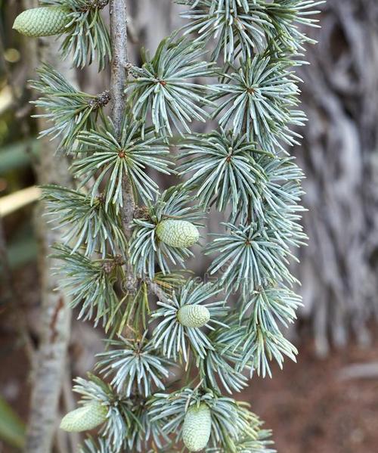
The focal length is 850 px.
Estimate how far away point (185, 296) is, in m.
0.591
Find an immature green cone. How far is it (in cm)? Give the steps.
Position in the image: (42, 21)
Endpoints: (13, 26), (69, 17)
Size in pixels = √((69 - 13)² + (26 - 17)²) = 57 px
True size ≈ 3.7 cm
Depth = focal length × true size / size in pixels = 850 × 3.7 / 57 = 55.2 cm
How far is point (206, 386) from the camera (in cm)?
59.9
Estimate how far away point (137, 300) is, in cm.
61.4
